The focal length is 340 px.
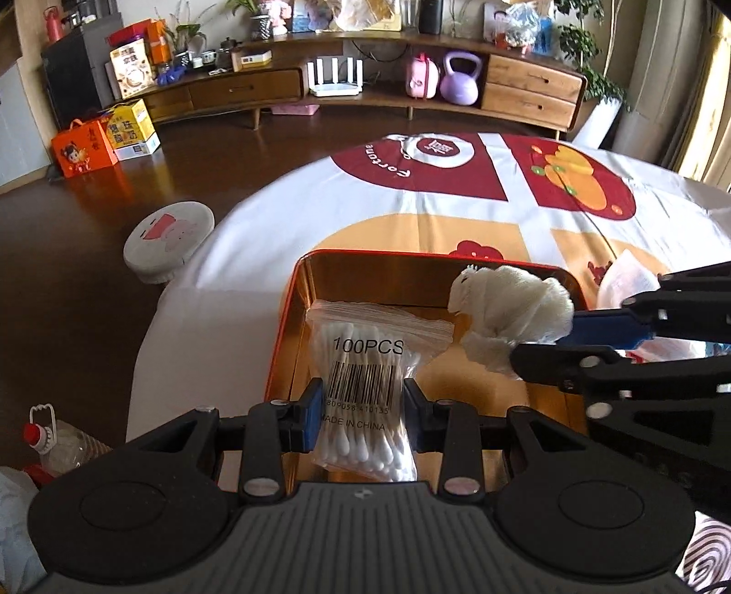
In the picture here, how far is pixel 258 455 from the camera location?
0.07 m

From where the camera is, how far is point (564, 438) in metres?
0.07

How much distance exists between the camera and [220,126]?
1.57m

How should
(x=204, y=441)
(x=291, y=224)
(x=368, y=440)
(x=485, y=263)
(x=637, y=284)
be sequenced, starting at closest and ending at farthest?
(x=204, y=441), (x=368, y=440), (x=485, y=263), (x=637, y=284), (x=291, y=224)

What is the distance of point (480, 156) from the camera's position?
0.41m

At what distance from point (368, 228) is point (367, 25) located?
157.7 cm

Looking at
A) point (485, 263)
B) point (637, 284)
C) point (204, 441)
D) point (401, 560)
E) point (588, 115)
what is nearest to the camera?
point (401, 560)

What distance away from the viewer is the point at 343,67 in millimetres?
1384

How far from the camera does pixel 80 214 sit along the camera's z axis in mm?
1208

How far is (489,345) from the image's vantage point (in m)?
0.15

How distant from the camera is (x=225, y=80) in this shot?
1274 mm

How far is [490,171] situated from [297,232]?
256mm

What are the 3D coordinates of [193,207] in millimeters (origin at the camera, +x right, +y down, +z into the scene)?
(-467, -269, 843)

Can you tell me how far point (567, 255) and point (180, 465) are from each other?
352mm

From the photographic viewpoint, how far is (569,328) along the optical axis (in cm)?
13.8

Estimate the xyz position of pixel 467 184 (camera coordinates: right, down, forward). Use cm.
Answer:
(12.1, -13.8, 36.5)

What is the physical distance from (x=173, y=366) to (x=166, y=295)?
76 millimetres

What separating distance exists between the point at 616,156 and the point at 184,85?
69.76 inches

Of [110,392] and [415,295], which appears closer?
[415,295]

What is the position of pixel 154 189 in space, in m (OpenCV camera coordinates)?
(-0.932, -0.517, 1.268)

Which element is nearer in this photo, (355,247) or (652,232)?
(355,247)

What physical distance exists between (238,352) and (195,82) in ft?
5.53

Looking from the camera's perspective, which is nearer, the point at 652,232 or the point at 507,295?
the point at 507,295
